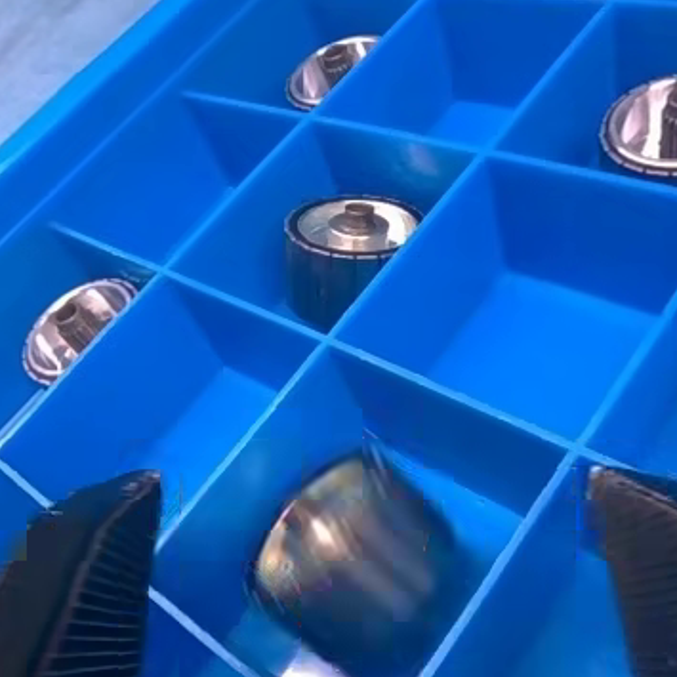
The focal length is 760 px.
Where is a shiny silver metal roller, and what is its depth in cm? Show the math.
Position in the image: (351, 553)
Endpoints: (286, 505), (438, 626)
Apparent size = √((438 - 286)² + (626 - 505)²) = 194 px
Physical size ≈ 3.4 cm
Depth = focal length · physical size / apparent size = 760 · 3.4 / 194 = 13.3 cm
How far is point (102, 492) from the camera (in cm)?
9.4
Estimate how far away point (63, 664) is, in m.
0.07
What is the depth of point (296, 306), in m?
0.18
